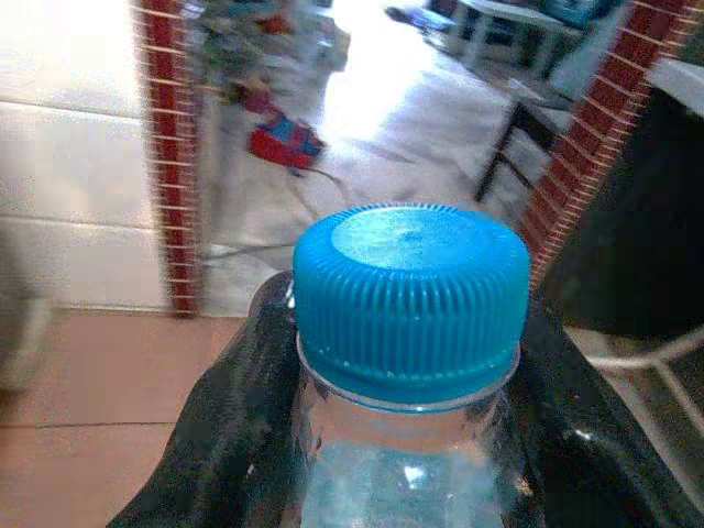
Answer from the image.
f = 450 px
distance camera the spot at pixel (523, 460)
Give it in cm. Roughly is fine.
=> 7 cm.
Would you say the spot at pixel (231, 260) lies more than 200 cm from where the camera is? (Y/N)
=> N.
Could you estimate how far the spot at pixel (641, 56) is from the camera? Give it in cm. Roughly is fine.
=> 86 cm.
